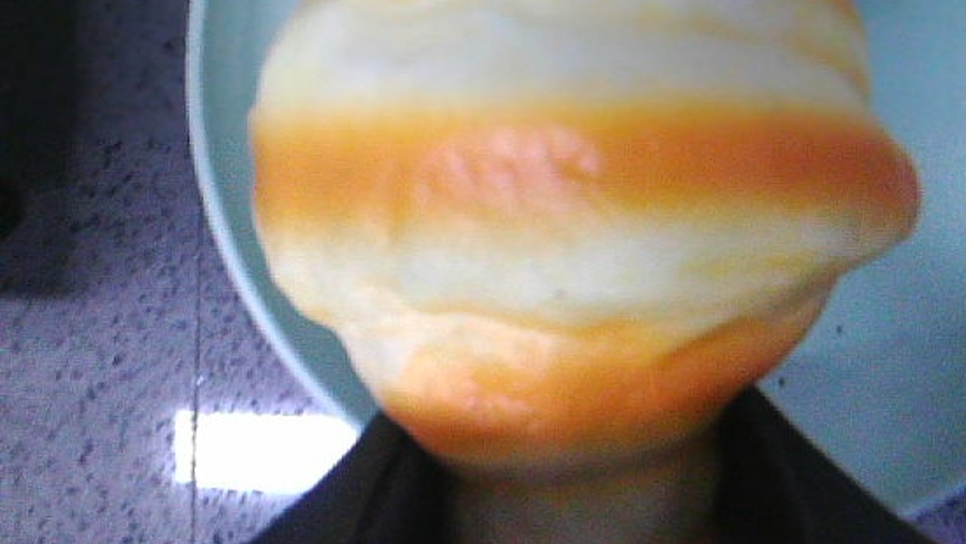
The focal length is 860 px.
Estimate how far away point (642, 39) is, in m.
0.077
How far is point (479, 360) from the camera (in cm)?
7.8
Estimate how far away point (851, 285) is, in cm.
18.8
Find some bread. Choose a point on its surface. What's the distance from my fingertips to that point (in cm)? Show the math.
Where the fingertips would meet: pixel (577, 444), depth ≈ 11.7 cm
Bread: pixel (579, 165), depth ≈ 7.3 cm
Forward = object depth - fingertip depth = 7.3 - 11.7 = -4.4 cm
Right of the fingertips ≈ -0.1 cm
Down from the fingertips ≈ -3.5 cm
Total distance = √(forward² + right² + down²) = √((-4.4)² + (-0.1)² + (-3.5)²) = 5.6 cm
